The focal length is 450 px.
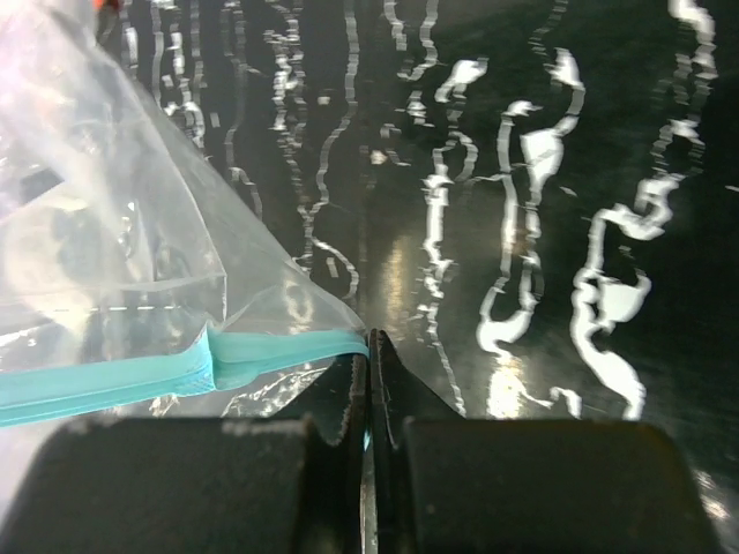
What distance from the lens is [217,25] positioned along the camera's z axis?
0.948 ft

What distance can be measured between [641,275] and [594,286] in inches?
0.64

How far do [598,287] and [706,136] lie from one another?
0.192 feet

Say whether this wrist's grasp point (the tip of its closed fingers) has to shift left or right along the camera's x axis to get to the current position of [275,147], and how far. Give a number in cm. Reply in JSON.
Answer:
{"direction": "left", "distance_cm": 5.7}

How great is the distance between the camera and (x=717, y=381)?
0.15 meters

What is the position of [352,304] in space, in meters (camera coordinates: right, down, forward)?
(-0.012, 0.012, 0.245)

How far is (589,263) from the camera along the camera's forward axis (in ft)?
0.55

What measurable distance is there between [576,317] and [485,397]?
0.06m

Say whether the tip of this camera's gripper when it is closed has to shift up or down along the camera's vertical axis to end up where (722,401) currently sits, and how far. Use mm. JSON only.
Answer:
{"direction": "down", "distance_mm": 20}

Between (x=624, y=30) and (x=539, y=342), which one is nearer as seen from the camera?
(x=624, y=30)

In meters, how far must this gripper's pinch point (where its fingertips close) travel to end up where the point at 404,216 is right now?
0.09

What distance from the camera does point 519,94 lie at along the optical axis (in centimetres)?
17.6

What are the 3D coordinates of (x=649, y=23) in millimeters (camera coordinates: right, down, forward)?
(90, -85, 147)

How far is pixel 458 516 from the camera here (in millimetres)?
30

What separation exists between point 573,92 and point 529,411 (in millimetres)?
126

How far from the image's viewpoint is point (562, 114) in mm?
167

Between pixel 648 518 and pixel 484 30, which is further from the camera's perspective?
pixel 484 30

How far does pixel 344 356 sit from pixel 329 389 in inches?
0.94

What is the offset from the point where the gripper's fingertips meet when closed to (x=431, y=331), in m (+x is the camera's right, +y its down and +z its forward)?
(0.029, 0.004, 0.066)

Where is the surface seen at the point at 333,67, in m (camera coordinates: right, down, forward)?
(-0.021, -0.111, 0.233)

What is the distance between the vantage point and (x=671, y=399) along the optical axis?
15.6cm

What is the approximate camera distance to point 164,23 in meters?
0.33

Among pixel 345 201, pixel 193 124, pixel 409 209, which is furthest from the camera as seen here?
pixel 193 124

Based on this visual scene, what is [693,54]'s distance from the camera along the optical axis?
14.1 centimetres

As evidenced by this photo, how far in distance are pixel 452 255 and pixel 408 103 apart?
0.240 feet

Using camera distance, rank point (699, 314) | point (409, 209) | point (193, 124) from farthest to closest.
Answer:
point (193, 124) → point (409, 209) → point (699, 314)

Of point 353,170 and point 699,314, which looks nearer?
point 699,314
